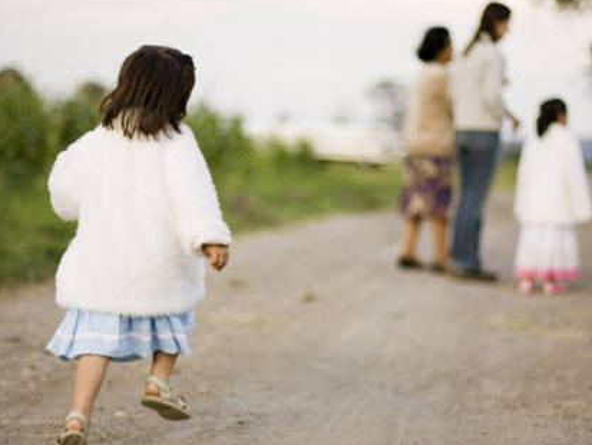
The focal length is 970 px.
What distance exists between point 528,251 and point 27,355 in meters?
4.76

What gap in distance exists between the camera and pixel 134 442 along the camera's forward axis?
13.6 feet

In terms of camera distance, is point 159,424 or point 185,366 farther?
point 185,366

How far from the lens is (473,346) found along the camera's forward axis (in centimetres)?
621

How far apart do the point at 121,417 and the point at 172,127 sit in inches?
56.3

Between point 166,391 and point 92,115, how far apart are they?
29.3 feet

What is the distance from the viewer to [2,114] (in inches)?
433

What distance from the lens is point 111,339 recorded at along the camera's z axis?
13.0 ft

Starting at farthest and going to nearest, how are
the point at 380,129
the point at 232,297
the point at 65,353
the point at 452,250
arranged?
the point at 380,129 > the point at 452,250 > the point at 232,297 > the point at 65,353

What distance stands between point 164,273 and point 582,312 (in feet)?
14.5

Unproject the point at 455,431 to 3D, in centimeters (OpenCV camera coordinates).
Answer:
(72, 94, 436)

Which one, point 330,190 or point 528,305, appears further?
point 330,190

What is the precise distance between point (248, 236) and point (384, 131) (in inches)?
667

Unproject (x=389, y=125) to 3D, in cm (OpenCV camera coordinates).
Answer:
(286, -296, 2973)

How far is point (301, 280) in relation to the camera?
8.82 meters

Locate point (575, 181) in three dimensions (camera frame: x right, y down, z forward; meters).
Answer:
(2.52, -0.37, 8.72)

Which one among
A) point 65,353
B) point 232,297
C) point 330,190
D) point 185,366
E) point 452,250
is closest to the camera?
point 65,353

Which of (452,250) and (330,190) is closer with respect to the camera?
(452,250)

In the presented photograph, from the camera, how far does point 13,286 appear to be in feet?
25.3

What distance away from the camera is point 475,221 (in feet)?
30.0

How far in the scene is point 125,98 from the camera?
3989 mm

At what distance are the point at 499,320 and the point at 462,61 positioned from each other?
2976mm

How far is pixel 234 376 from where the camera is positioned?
5438 mm
